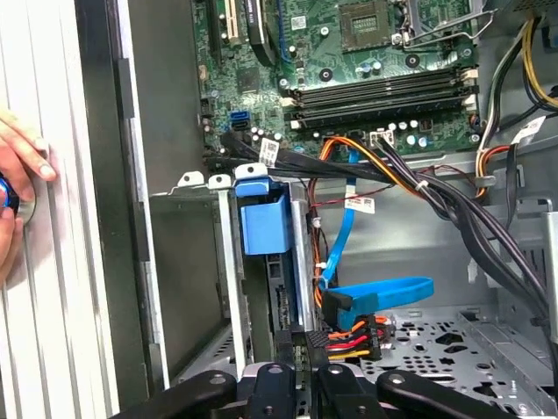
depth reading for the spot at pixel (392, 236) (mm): 327
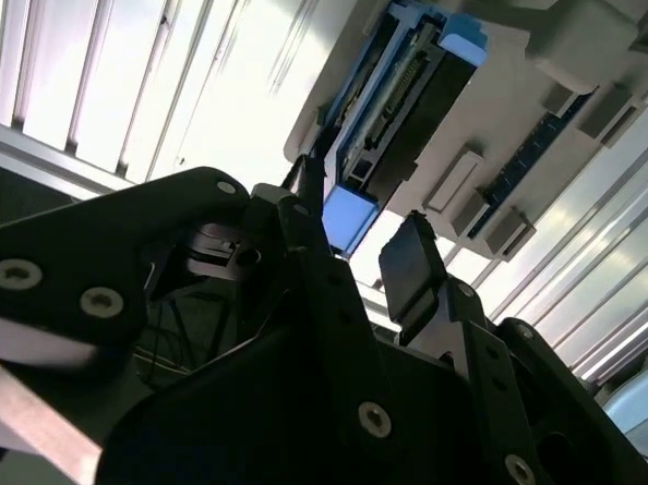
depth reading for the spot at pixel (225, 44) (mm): 296
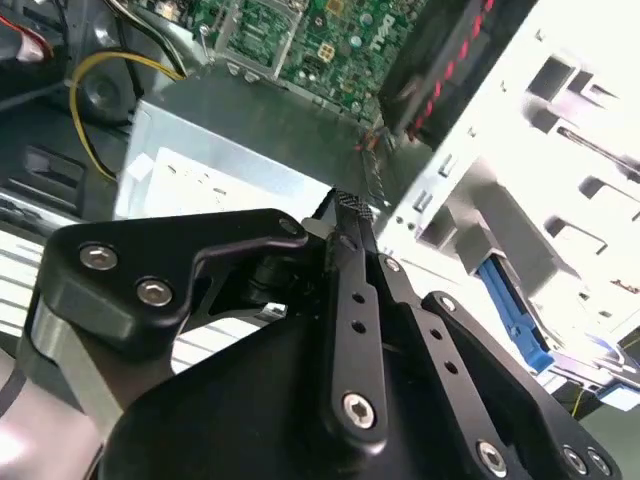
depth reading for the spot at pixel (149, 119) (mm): 198
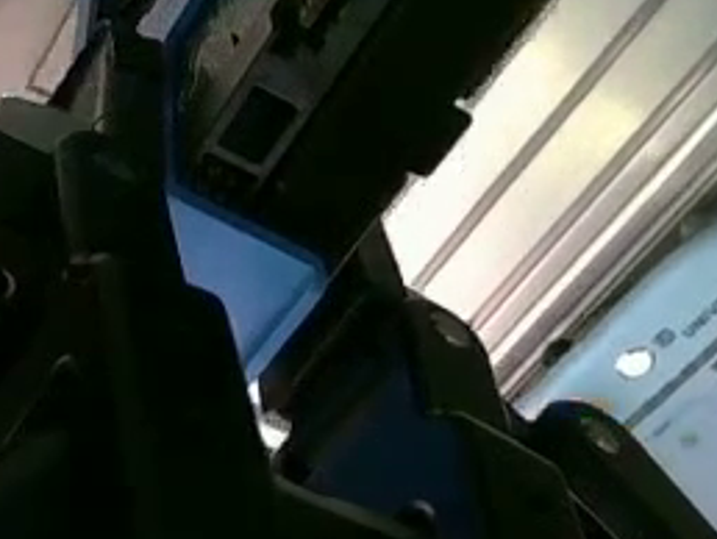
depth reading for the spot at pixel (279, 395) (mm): 138
